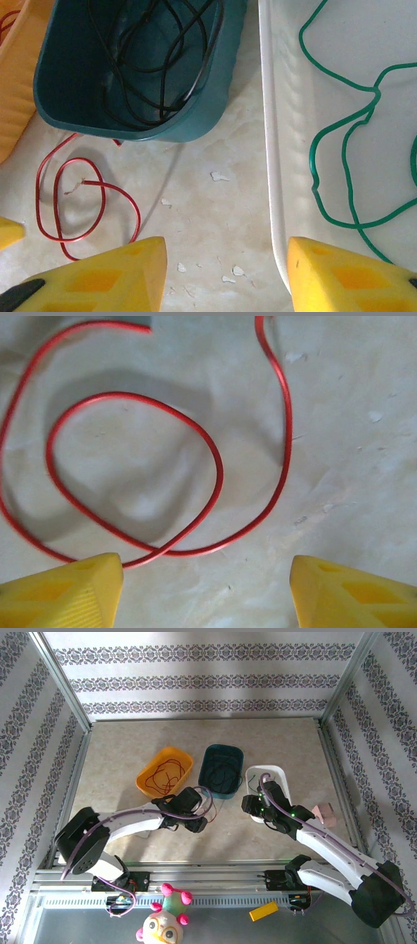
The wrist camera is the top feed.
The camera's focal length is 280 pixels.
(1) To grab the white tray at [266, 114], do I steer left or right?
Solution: right
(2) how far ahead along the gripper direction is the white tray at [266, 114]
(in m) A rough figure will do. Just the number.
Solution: 0.07
